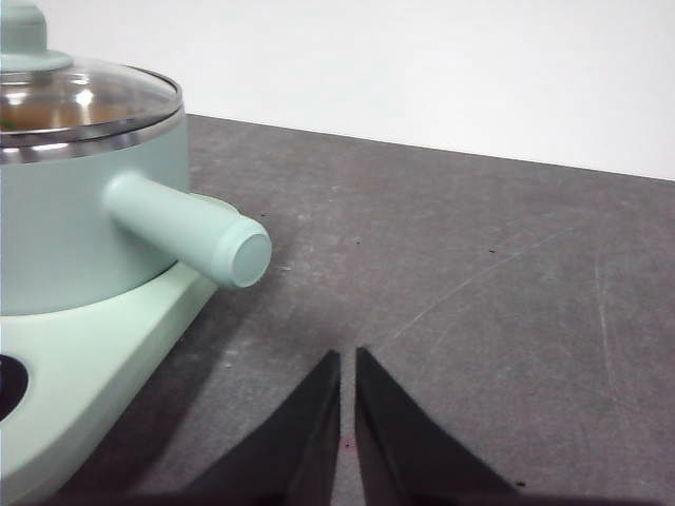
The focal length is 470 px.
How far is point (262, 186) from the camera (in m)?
0.541
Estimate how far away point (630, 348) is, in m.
0.346
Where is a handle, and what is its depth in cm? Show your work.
Pixel: (222, 242)
Edges: (171, 253), (203, 199)
Span in pixels = sqrt((203 - 171)^2 + (253 - 199)^2) = 63 px
True span ≈ 2.8 cm
Depth = focal length * true span / span in pixels = 470 * 2.8 / 63 = 20.9 cm
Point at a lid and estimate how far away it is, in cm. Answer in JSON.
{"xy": [57, 97], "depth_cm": 25.4}
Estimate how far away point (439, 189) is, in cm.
57.7
